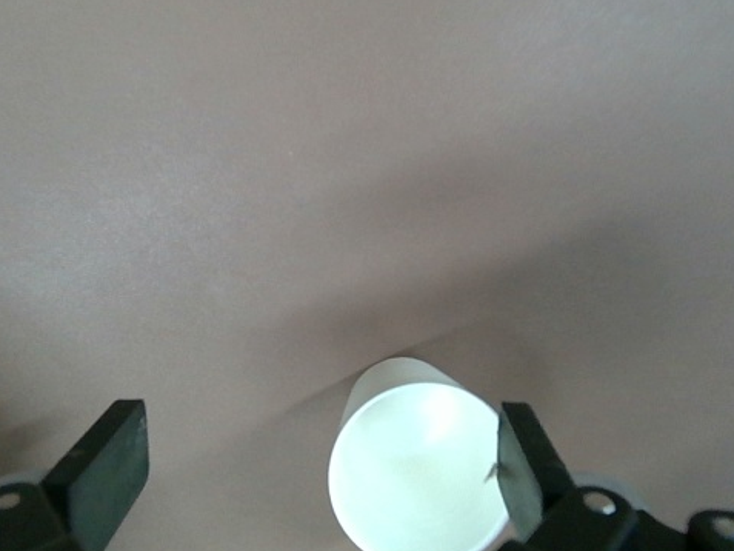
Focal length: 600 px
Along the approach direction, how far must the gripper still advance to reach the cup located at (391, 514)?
8.6 cm

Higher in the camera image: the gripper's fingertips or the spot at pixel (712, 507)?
the gripper's fingertips

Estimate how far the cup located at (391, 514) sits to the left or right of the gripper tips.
2.4 cm right

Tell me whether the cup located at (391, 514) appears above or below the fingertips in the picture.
below

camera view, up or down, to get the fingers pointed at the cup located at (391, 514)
down

